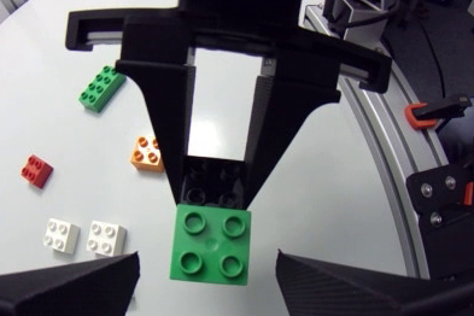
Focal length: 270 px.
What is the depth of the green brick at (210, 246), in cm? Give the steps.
Physical span: about 3.0 cm
Endpoints: (207, 282), (215, 208)
Apparent span = sqrt((215 - 207)^2 + (282 - 208)^2) = 74 px
Distance from the camera = focal length * physical span / apparent span = 270 * 3.0 / 74 = 10.9 cm
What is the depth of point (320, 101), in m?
0.105
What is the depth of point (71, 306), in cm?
6.3
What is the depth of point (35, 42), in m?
0.429
